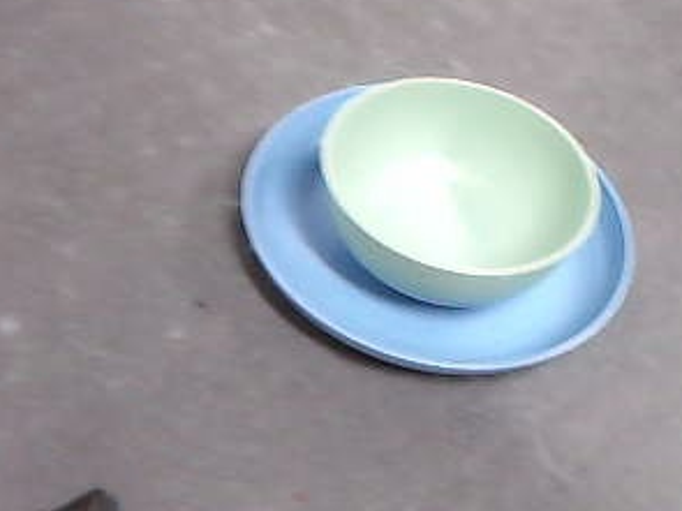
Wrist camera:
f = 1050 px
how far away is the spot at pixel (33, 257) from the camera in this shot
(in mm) 512 millimeters
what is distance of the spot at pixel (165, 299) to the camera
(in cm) 50.5 centimeters
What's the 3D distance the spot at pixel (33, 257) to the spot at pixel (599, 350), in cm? 27.2 centimeters
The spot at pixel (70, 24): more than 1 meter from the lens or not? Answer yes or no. no
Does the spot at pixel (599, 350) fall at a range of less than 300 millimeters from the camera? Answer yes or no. no
